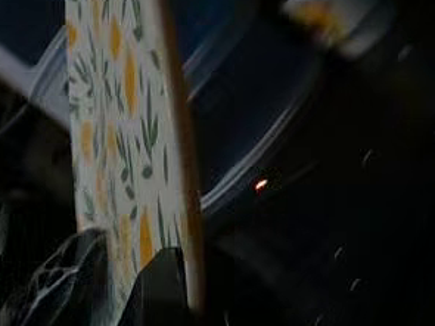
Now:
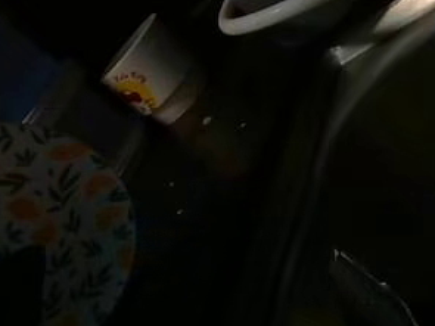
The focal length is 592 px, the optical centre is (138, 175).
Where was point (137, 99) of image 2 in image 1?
[320, 30]
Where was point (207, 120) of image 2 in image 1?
[405, 51]
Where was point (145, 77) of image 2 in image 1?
[330, 4]
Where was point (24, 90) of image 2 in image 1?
[196, 19]
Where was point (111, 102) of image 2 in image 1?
[287, 36]
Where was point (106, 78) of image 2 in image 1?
[286, 6]
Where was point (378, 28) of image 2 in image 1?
out of view
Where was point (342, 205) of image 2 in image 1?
out of view
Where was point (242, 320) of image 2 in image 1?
out of view
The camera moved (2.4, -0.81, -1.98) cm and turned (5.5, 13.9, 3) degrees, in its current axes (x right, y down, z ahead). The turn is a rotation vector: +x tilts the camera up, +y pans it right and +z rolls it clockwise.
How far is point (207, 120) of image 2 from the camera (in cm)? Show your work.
In image 1: (405, 51)
Lens distortion: small
Corrected for the turn = (405, 51) rotated by (-5.5, -13.9, -3) degrees = (239, 107)
Disparity in x = 239 - 207 = 32 px
Pixels from centre = 239 - 138 = 101 px
Depth = (focal length * move right - pixels from centre * move ahead) / disparity = (592 * 2.4 - 101 * (-1.98)) / 32 = (1420.8 - (-199.98)) / 32 = 1620.78 / 32 = 50.6 cm
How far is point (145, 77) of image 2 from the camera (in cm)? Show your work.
In image 1: (330, 4)
Lens distortion: small
Corrected for the turn = (330, 4) rotated by (-5.5, -13.9, -3) degrees = (171, 65)
Disparity in x = 171 - 145 = 26 px
Pixels from centre = 171 - 138 = 33 px
Depth = (focal length * move right - pixels from centre * move ahead) / disparity = (592 * 2.4 - 33 * (-1.98)) / 26 = (1420.8 - (-65.34)) / 26 = 1486.14 / 26 = 57.2 cm
